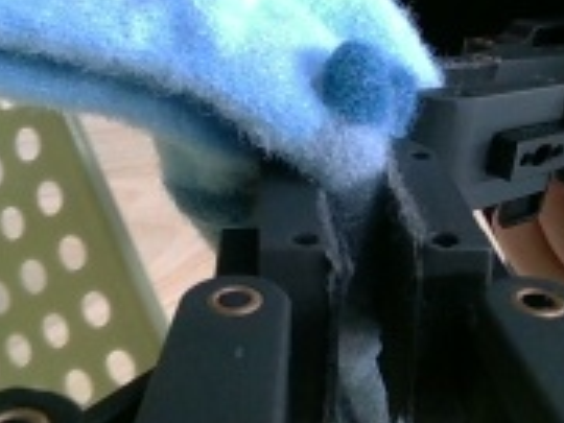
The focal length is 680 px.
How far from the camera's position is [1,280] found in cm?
18.4

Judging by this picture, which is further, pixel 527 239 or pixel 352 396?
pixel 527 239

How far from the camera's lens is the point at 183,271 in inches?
11.88

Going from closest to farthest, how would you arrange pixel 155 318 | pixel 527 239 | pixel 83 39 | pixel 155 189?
pixel 83 39 < pixel 155 318 < pixel 527 239 < pixel 155 189

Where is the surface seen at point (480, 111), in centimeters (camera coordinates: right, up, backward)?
(3.7, 1.9, -12.6)

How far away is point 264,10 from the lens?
89mm

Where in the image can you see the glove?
(139, 10)

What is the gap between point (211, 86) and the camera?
85 millimetres

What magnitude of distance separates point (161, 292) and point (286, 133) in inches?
8.28

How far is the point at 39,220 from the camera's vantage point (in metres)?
0.175

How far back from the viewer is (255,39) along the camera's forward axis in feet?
0.286

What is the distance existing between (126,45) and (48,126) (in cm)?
9.6

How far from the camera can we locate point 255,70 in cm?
8.6

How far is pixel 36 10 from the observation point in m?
0.080

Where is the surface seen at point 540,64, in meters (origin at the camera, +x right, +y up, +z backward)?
(0.062, 0.035, -0.160)

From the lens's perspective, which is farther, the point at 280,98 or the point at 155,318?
the point at 155,318

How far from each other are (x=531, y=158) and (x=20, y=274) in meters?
0.129

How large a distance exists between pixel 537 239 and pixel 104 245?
0.123 metres
